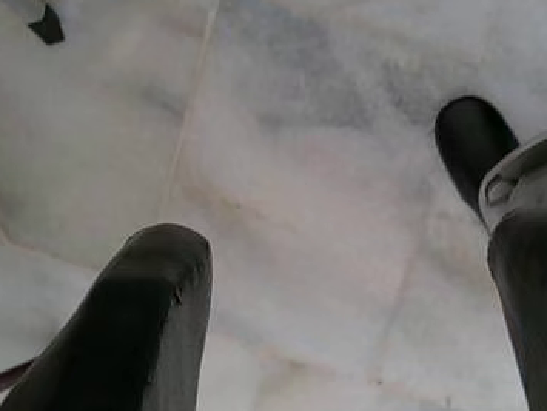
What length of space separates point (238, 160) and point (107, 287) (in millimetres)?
584

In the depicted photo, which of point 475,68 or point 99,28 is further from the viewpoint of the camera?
point 99,28

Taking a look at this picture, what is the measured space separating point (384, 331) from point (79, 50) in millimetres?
436

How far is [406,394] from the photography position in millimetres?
667

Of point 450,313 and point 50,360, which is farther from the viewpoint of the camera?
point 450,313

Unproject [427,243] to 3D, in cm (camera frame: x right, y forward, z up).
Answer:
(15.8, 63.2, -3.9)

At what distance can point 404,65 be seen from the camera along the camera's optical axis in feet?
1.99

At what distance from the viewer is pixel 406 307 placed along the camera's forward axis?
649 millimetres

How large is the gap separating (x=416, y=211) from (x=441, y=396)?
20.3 cm

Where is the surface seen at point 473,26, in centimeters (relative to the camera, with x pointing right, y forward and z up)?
(19.1, 58.6, 17.0)

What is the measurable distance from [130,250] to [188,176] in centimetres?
58.9

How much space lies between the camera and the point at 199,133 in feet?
2.16

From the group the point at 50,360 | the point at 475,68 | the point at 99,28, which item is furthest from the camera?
the point at 99,28

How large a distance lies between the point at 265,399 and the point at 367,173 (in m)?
0.28

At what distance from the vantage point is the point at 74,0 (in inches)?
25.94

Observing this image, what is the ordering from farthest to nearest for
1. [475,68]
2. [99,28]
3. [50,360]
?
[99,28], [475,68], [50,360]

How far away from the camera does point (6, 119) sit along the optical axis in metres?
0.70

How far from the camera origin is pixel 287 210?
65.6 cm

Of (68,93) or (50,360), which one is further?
(68,93)

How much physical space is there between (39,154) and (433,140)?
42.3cm

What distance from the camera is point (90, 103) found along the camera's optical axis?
0.68m

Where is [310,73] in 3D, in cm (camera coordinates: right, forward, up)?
(3.7, 62.5, 13.2)

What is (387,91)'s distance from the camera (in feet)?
2.01
